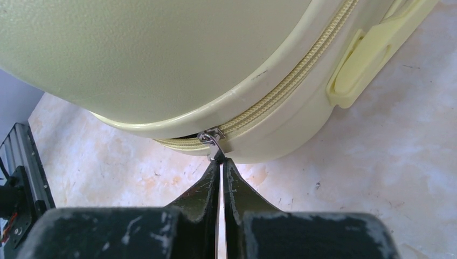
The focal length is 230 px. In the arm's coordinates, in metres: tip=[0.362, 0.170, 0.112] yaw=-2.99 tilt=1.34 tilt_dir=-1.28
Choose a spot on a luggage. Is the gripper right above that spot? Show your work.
Luggage: at (178, 67)
Spot straight below the gripper: (222, 163)
Error right in the picture ≈ 0.022 m, ignoring height (the point only appears left of the landing spot because of the viewpoint)
Error up in the picture ≈ 0.016 m
Picture right, in the arm's axes = (cos(yaw), sin(yaw)) = (cos(-2.99), sin(-2.99)) = (-0.989, -0.151)
Picture up, in the arm's axes = (-sin(yaw), cos(yaw)) = (0.151, -0.989)
Move = error right × picture right + error up × picture up = 0.022 × (-0.989, -0.151) + 0.016 × (0.151, -0.989) = (-0.019, -0.019) m
New position = tip + move = (0.362, 0.170) + (-0.019, -0.019) = (0.343, 0.151) m
Distance to move = √((-0.019)² + (-0.019)²) = 0.027 m
Lined up (within 0.02 m)? 0.027 ≥ 0.02, so no
